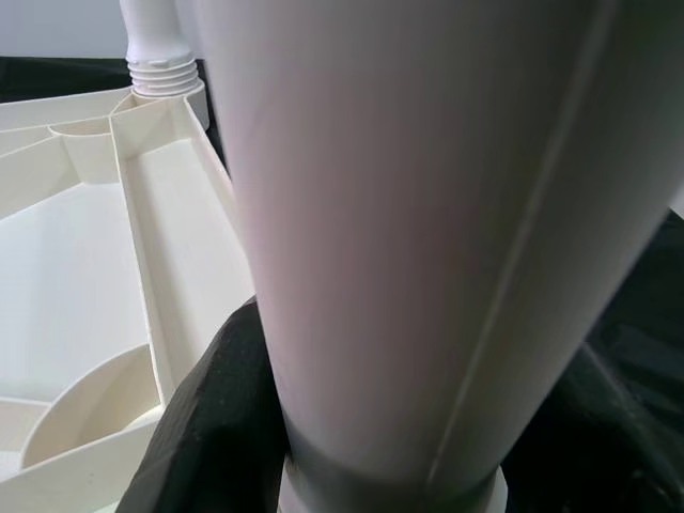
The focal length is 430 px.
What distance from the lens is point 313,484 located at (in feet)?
0.211

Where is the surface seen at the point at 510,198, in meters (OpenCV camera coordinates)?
(0.017, -0.006, 0.044)

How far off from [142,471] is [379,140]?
2.01 inches

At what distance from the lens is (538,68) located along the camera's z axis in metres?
0.038

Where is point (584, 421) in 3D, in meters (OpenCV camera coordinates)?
(0.034, 0.024, 0.060)

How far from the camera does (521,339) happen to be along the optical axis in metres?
0.056

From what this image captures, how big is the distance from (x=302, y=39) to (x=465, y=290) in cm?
3.2

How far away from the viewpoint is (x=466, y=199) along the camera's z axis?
0.045 metres

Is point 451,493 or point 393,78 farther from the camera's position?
point 451,493

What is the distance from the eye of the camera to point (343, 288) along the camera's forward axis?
0.054m

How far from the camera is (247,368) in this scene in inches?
2.38

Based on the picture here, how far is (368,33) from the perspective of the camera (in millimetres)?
39

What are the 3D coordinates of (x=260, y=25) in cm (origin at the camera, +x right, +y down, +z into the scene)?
(-0.8, -2.2, 4.2)

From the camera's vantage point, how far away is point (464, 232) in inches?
1.84

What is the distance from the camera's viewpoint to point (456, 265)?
0.161ft

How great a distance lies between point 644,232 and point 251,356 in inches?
2.17

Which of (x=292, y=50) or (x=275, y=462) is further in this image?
(x=275, y=462)
